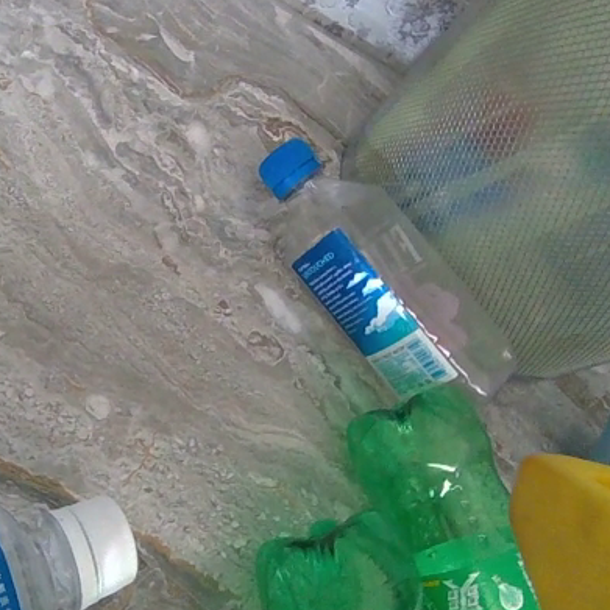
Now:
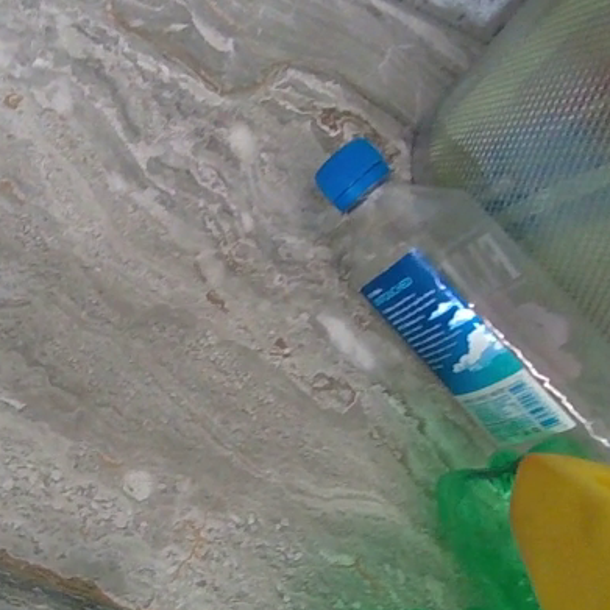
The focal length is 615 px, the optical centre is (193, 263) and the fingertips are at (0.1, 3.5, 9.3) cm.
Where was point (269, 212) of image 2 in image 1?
[218, 197]
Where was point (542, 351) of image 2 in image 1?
[437, 322]
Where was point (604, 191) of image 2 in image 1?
[488, 189]
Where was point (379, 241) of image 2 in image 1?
[310, 228]
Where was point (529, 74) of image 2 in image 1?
[435, 95]
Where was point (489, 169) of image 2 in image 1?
[400, 172]
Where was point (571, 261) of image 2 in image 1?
[461, 248]
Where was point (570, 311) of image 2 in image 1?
[460, 290]
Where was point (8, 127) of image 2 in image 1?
out of view
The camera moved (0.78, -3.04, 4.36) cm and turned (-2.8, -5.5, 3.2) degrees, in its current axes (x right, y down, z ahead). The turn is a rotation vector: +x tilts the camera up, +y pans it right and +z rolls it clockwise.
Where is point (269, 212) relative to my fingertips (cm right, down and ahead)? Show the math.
In image 1: (218, 197)
Lens distortion: small
Without the rotation = (218, 197) rotated by (2.8, 5.5, -3.2) degrees = (273, 163)
Parallax in y = 163 - 212 = -49 px
Pixels from centre = 163 - 263 = -100 px
Depth = (focal length × move down - pixels from centre × move ahead) / parallax = (615 × (-3.04) - (-100) × 4.36) / (-49) = (-1869.6 - (-436)) / (-49) = -1433.6 / (-49) = 29.3 cm
Right of the camera = (x - centre x) × depth / focal length = (269 - 193) × 29.3 / 615 = 3.6 cm
Down from the camera = (y - centre y) × depth / focal length = (212 - 263) × 29.3 / 615 = -2.4 cm
Offset = (right, down, depth) - fingertips = (3.6, -2.4, 29.3) - (0.1, 3.5, 9.3) = (3.5, -5.9, 20.0) cm
Between the fingers? no
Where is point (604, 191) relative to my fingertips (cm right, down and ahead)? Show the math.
In image 1: (488, 189)
Lens distortion: small
Without the rotation = (488, 189) rotated by (2.8, 5.5, -3.2) degrees = (561, 134)
Parallax in y = 134 - 191 = -57 px
Pixels from centre = 134 - 263 = -129 px
Depth = (focal length × move down - pixels from centre × move ahead) / parallax = (615 × (-3.04) - (-129) × 4.36) / (-57) = (-1869.6 - (-562.44)) / (-57) = -1307.16 / (-57) = 22.9 cm
Right of the camera ≈ 15.5 cm
Down from the camera ≈ -2.7 cm
Offset = (right, down, depth) - fingertips = (15.5, -2.7, 22.9) - (0.1, 3.5, 9.3) = (15.4, -6.2, 13.6) cm
Between the fingers? no
